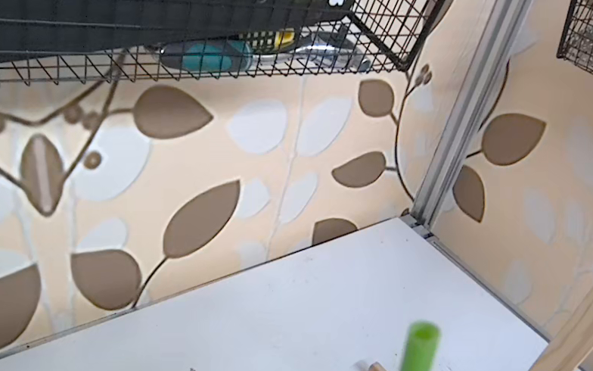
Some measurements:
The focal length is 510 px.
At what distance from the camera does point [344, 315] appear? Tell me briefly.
The camera's distance to point [344, 315] comes out to 0.624m.
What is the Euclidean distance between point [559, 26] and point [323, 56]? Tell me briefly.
From point [559, 26] to point [323, 56] it is 0.497m.
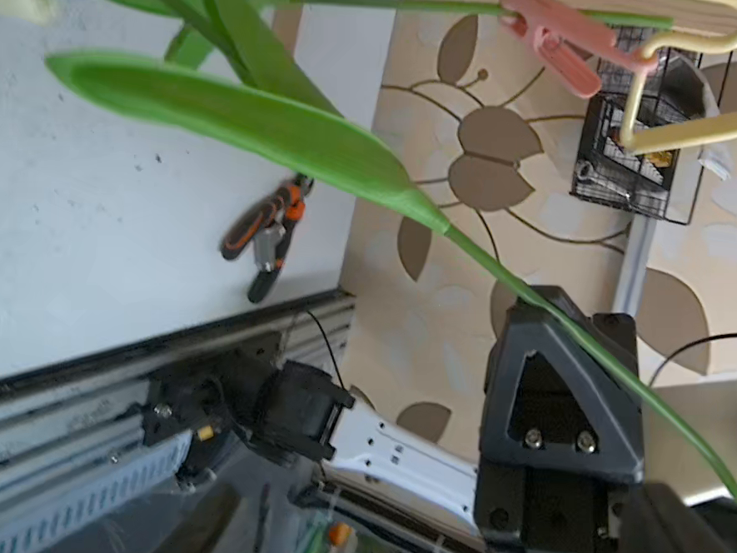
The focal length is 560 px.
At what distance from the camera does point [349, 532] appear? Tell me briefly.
The camera's distance to point [349, 532] comes out to 1.105m.
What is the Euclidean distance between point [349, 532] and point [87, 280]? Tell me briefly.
From point [349, 532] to point [87, 280] it is 0.797m.
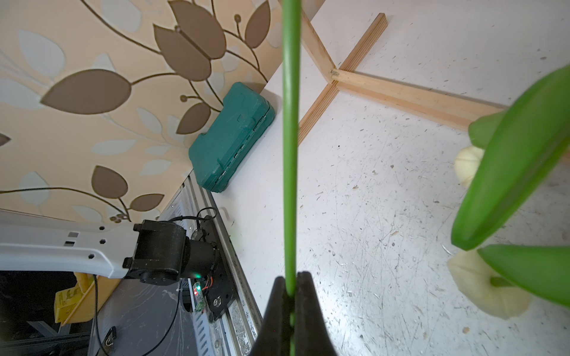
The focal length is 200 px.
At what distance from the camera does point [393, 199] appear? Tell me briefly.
The camera's distance to point [393, 199] comes out to 0.251m.
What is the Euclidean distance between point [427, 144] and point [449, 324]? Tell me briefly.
From point [427, 144] to point [449, 324] it is 0.181m.
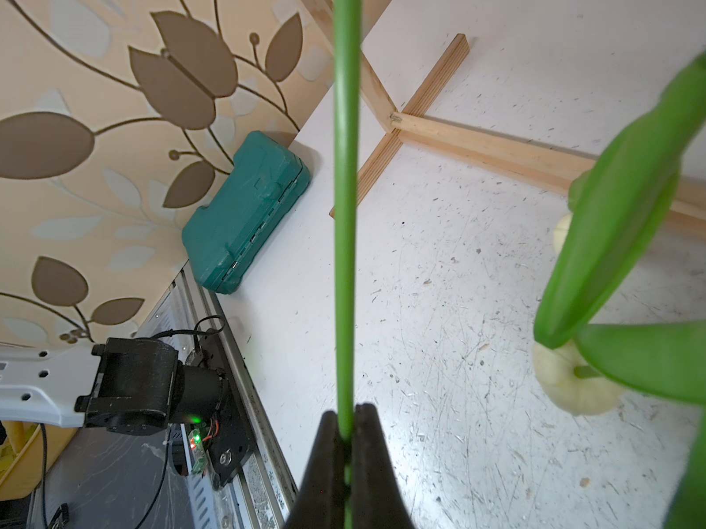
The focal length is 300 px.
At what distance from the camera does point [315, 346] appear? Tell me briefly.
The camera's distance to point [315, 346] comes out to 0.348m.
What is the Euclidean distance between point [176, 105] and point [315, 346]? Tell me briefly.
From point [176, 105] to point [315, 346] it is 0.432m.
